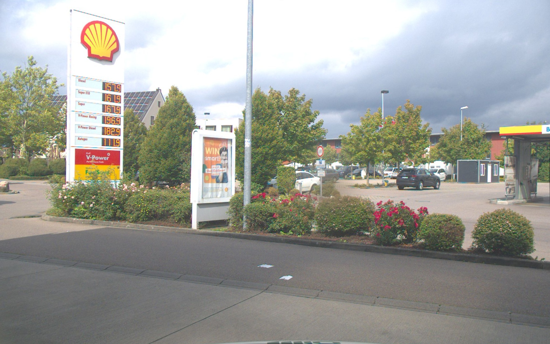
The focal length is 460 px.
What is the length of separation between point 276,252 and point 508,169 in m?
18.7

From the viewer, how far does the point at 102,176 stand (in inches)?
587

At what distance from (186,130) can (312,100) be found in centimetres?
911

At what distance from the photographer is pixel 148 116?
7739 centimetres

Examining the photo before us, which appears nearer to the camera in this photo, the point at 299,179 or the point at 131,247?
the point at 131,247

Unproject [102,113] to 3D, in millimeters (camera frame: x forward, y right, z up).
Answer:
(17408, -6667, 1986)

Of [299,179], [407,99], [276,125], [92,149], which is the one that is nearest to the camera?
[92,149]

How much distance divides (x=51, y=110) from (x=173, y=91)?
3511 centimetres

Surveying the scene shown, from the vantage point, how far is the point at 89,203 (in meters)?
14.6

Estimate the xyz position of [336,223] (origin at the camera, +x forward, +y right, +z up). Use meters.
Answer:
(10.21, 1.26, -1.13)

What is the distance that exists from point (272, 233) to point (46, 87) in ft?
202

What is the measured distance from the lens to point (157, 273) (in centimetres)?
729

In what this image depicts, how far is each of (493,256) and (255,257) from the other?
421 centimetres

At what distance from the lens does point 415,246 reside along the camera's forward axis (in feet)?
30.4

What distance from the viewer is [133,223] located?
1322 cm

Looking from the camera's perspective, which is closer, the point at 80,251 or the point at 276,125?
the point at 80,251

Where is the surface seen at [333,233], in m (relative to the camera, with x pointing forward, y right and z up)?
(10.49, 1.23, -1.38)

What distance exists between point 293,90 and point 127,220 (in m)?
21.0

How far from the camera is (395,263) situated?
8020 mm

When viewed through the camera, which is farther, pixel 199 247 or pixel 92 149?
pixel 92 149

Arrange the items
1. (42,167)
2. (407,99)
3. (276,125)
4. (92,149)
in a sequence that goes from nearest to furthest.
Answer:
(92,149) → (276,125) → (407,99) → (42,167)

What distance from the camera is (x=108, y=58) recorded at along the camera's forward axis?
17484 millimetres

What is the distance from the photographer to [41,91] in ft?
191
